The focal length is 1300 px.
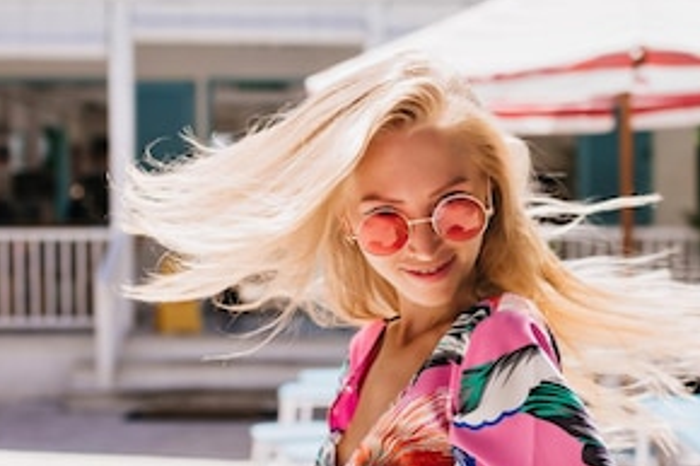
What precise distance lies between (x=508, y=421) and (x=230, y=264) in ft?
1.86

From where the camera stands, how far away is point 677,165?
12796 mm

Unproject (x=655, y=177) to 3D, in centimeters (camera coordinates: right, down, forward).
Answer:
(304, -55, 1284)

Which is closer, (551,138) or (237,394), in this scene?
(237,394)

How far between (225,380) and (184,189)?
9479mm

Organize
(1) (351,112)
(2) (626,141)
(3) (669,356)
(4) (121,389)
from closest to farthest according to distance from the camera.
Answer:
(1) (351,112) → (3) (669,356) → (2) (626,141) → (4) (121,389)

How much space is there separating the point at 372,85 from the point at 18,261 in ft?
35.2

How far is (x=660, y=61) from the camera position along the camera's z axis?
4559 millimetres

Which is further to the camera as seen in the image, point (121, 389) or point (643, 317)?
point (121, 389)

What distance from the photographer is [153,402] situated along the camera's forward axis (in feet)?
36.3

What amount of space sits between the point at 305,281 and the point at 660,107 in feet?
19.0

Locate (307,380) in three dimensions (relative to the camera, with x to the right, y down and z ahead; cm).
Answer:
(-21, 73, 644)

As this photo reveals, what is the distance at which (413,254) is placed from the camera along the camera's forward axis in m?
1.52

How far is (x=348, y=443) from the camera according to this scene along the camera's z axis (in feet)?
5.35

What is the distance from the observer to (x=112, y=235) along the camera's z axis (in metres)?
11.6

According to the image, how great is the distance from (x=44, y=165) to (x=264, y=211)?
13528 mm

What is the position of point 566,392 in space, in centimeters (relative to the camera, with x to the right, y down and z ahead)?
(23, 17, 138)

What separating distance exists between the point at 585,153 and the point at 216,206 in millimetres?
11594

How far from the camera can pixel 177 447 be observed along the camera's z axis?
9307 mm

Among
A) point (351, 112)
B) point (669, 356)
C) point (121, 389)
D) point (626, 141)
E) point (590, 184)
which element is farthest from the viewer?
point (590, 184)

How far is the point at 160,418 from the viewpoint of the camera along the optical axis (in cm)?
1059

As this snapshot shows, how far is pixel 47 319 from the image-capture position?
11661mm

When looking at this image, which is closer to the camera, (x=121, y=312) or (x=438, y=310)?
(x=438, y=310)
